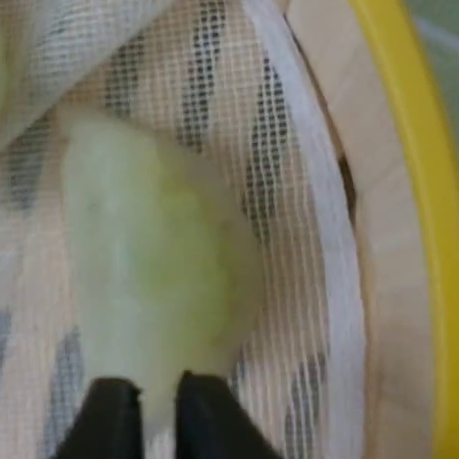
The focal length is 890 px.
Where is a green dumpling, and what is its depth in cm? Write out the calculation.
Pixel: (156, 265)
Edges: (72, 278), (258, 253)
Span in the image = √((258 − 72)² + (278 − 253)²) = 188 px
Actual span ≈ 2.9 cm
Depth = focal length × actual span ÷ span in the image = 890 × 2.9 ÷ 188 = 13.7 cm
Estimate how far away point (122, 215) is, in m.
0.132
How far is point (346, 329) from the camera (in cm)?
13.6
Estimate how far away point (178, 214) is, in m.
0.132
